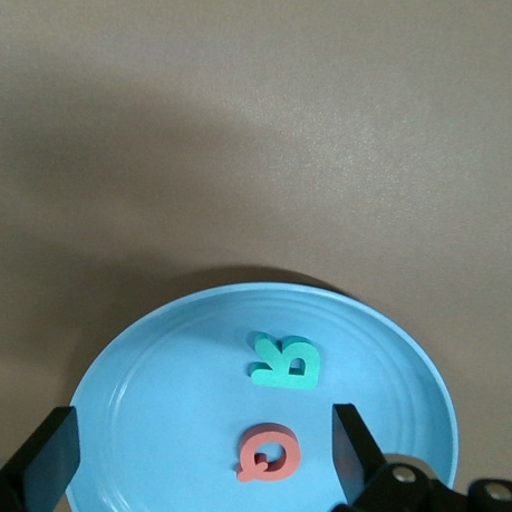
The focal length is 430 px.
- Compute the distance along the gripper's forward axis from the finger tips to the blue plate at pixel 154,397. I need it in inches. No need to be exact. Return JSON.
- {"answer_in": 2}
- Does the hand's line of travel pass the blue plate at pixel 154,397 at a distance of 0.6 inches or less? Return JSON.
- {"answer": false}
